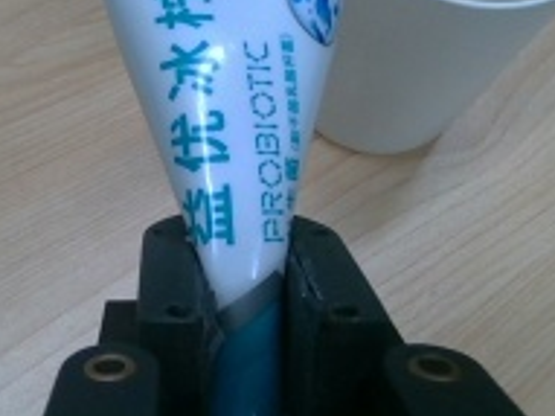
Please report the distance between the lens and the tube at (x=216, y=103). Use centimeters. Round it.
About 9 centimeters.
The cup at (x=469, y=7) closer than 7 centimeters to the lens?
No.
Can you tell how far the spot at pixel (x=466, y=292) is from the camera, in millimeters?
About 242 millimeters.
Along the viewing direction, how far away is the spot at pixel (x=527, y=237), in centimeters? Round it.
About 25 centimeters.
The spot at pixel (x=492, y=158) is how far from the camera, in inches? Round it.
About 10 inches.
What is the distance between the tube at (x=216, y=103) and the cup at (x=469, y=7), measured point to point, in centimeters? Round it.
About 10 centimeters.
